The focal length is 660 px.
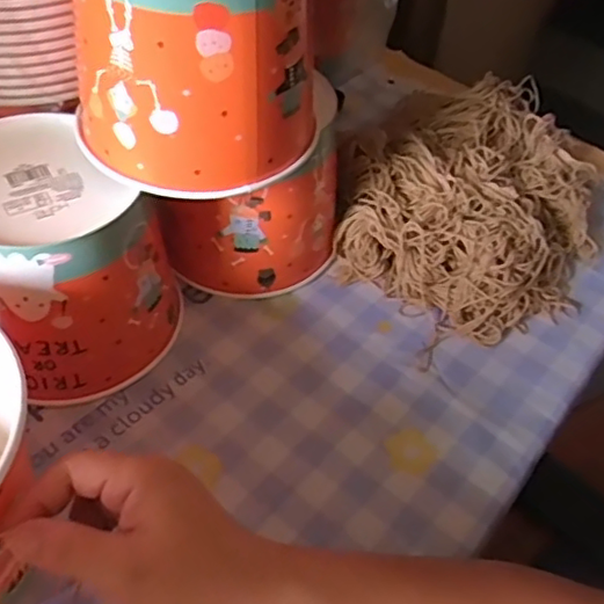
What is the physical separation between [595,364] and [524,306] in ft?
0.252

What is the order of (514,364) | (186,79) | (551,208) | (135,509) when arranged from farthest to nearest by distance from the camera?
(551,208) > (514,364) > (186,79) > (135,509)

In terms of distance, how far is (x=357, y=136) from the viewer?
1.945ft

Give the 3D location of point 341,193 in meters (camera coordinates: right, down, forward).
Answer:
(0.035, -0.095, 0.579)

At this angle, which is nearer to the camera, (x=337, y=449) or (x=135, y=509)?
(x=135, y=509)

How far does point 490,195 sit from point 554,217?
0.292ft

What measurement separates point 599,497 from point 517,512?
11.0 cm

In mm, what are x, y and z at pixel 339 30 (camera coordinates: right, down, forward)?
(40, -293, 719)

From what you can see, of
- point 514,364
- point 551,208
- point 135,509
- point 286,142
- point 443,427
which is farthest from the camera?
point 551,208

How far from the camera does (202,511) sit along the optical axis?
0.305 metres

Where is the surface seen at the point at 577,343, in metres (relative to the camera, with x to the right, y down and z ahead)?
(0.232, 0.035, 0.552)

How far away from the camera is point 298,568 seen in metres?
0.315

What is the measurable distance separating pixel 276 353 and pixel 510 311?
7.66 inches

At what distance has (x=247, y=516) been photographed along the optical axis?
0.416 meters

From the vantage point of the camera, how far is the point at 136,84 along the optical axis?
37.0cm

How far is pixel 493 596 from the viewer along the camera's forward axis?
334mm

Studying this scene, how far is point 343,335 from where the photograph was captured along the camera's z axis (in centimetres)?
53.0

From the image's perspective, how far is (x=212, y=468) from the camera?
0.437m

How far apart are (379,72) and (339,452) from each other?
1.746 ft

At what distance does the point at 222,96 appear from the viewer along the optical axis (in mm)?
374

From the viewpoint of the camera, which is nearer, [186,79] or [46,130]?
[186,79]

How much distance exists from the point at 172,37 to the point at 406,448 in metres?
0.304

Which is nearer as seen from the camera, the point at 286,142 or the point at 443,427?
the point at 286,142
